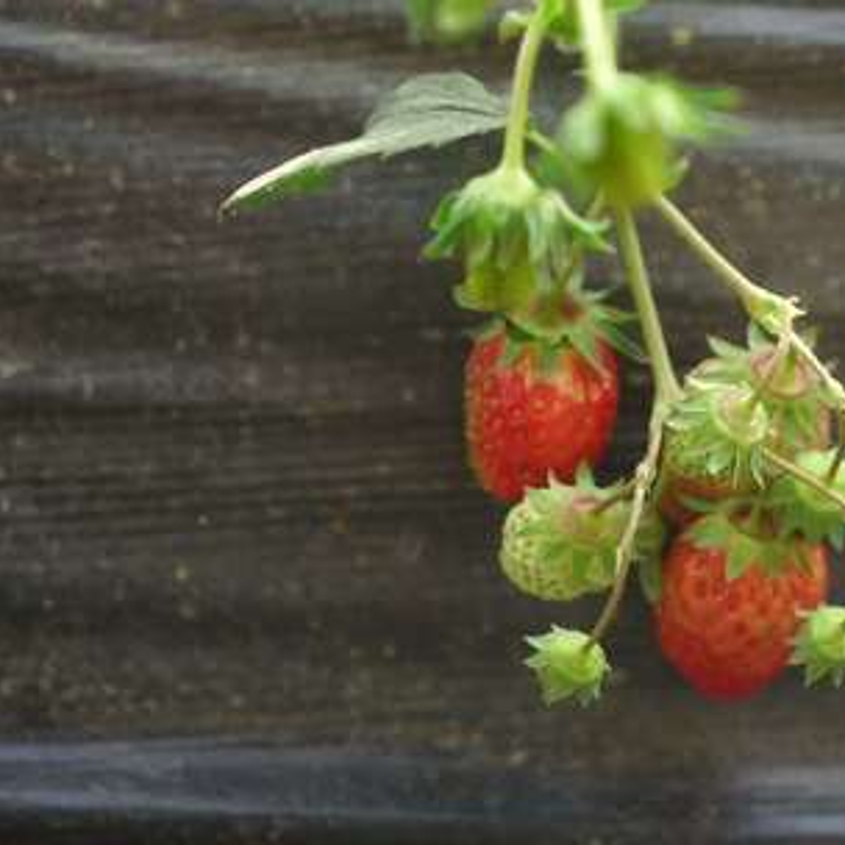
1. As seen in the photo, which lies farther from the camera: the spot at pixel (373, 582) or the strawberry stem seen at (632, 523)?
The spot at pixel (373, 582) is further.
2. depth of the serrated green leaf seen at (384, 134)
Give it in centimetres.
I'd say 45.9 cm.
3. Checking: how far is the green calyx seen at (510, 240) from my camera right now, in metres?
0.420 m or so.
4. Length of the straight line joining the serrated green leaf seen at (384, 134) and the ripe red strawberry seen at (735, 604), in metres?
Somewhere around 0.105 m.
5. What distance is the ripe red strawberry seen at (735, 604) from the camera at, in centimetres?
The camera is 47.2 cm from the ripe red strawberry seen at (735, 604).
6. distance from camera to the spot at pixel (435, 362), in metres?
Its depth is about 0.516 m.
